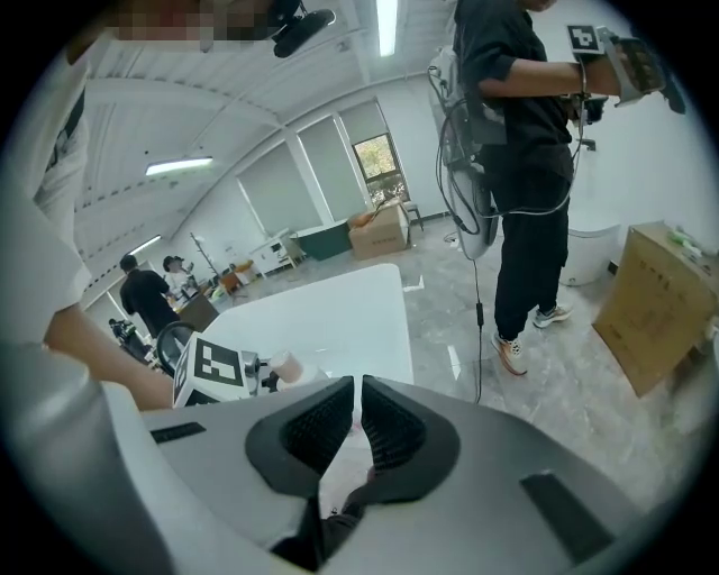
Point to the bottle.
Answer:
[285, 365]

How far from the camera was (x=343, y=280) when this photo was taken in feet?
2.777

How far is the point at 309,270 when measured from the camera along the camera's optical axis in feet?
9.993

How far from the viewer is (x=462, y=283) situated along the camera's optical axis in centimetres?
136.5

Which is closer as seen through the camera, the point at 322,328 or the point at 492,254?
the point at 322,328

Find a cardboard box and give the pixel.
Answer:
[657, 298]

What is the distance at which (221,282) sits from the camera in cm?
348.7

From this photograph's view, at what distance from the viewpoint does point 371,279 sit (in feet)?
2.587

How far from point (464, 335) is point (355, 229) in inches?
74.60

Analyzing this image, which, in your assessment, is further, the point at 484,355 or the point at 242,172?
the point at 242,172

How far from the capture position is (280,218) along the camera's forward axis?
3381 mm

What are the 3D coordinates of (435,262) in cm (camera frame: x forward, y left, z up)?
(178.7, -83.7, 29.9)

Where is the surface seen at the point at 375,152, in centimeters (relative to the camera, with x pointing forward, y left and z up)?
(267.0, -29.5, 256.7)

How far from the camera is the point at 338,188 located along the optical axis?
304.7 centimetres

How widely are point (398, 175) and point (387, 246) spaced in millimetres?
1745

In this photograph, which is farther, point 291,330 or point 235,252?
point 235,252

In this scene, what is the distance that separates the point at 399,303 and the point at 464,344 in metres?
0.669

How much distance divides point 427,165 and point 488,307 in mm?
2876

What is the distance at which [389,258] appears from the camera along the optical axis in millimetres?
2236
